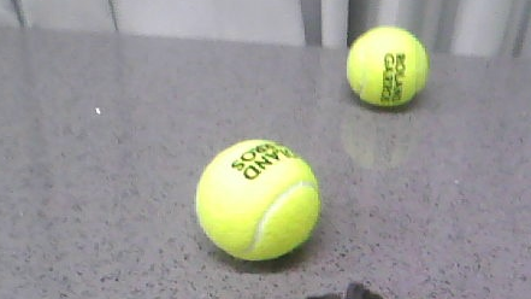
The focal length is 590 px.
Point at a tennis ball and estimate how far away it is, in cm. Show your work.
Location: (257, 199)
Edge pixels: (195, 200), (320, 200)
Size in pixels = 320 − 195 = 125 px
Physical size ≈ 6.9 cm
Depth = focal length × physical size ÷ size in pixels = 590 × 6.9 ÷ 125 = 32.6 cm
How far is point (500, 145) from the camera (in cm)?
47.5
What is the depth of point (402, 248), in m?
0.361
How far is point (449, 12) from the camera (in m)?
0.632
